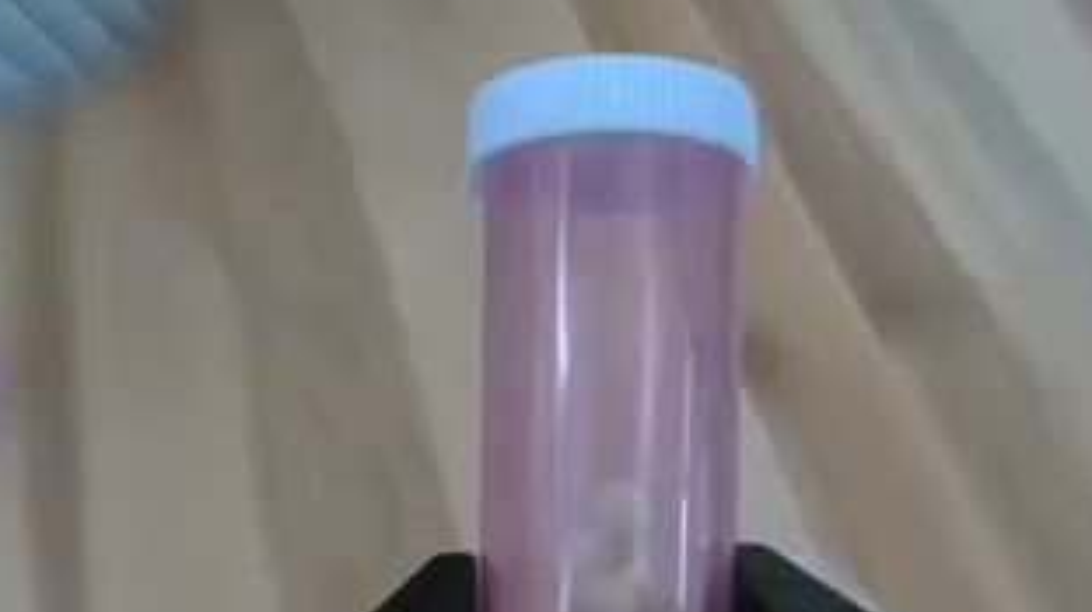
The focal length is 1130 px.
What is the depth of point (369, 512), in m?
0.29
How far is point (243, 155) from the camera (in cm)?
36.0
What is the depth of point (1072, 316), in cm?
33.0
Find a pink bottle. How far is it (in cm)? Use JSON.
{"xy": [617, 138], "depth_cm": 9.5}
